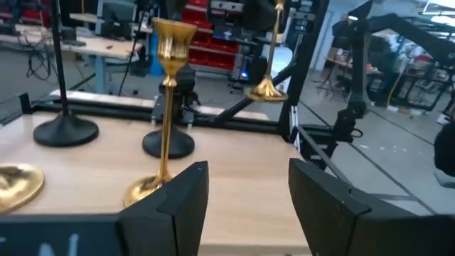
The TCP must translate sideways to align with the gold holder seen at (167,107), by 6 centimeters left.
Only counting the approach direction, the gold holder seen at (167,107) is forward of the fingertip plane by 9 centimeters.
